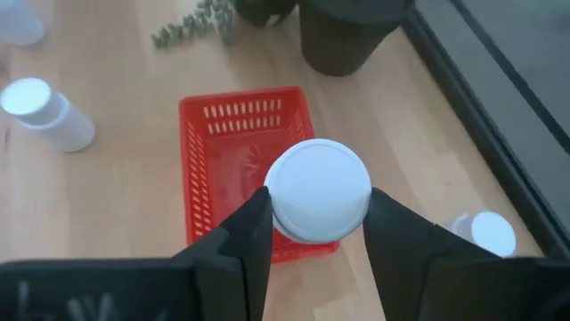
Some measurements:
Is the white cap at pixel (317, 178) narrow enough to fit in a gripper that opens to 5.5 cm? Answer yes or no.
yes
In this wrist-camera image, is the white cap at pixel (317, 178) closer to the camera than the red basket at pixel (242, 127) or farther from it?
closer
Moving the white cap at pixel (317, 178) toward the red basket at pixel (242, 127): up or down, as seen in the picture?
up
